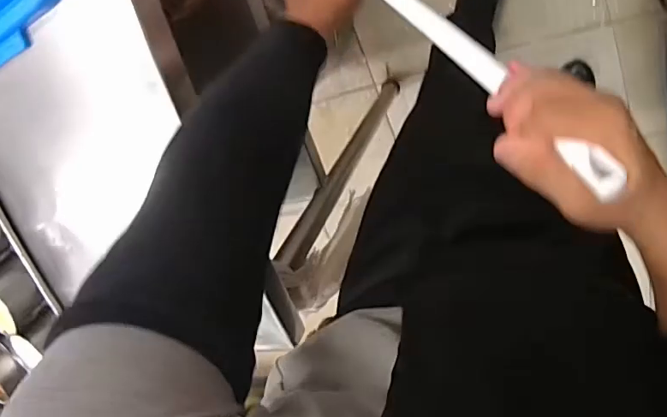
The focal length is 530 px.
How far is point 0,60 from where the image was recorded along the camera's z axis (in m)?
0.50

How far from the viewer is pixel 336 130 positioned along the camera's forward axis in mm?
1372

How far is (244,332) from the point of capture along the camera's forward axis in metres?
0.25

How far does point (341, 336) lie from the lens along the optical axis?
318 mm

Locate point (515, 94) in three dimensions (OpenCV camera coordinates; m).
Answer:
(0.114, -0.071, 0.313)

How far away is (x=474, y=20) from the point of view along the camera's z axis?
106.8 centimetres

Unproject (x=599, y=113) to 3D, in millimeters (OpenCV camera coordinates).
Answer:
(155, -54, 277)

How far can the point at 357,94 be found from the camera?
4.389 ft

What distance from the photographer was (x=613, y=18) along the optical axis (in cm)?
105.0

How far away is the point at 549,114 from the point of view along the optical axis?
0.29m

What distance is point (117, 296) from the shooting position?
229 millimetres
